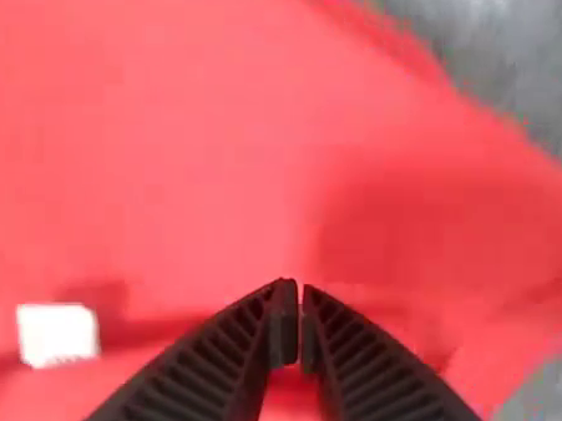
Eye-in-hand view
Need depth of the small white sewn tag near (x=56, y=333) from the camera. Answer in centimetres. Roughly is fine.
Maybe 17 centimetres.
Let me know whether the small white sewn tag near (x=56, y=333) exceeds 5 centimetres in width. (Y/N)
N
